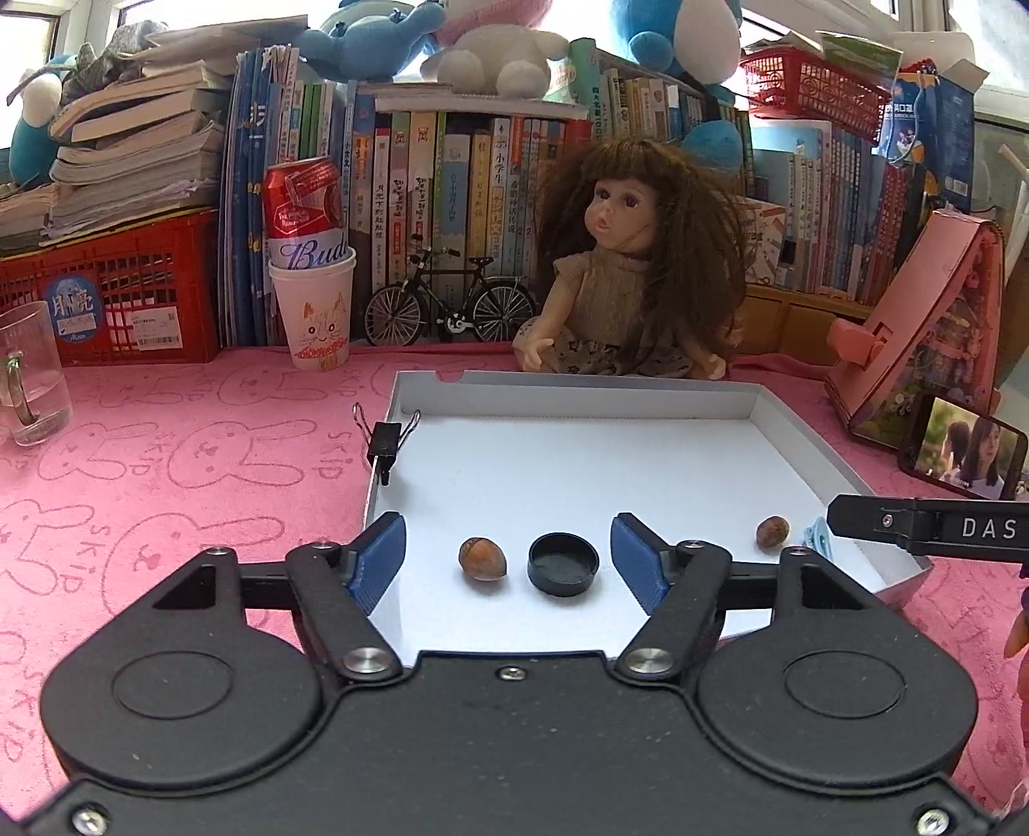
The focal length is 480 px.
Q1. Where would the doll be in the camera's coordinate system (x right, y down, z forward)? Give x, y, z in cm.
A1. 9.7, -11.3, 38.5

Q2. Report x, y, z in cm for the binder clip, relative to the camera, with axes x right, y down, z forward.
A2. -6.8, 2.0, 25.0

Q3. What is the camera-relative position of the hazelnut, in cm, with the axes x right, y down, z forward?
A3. -1.3, 6.9, 21.0

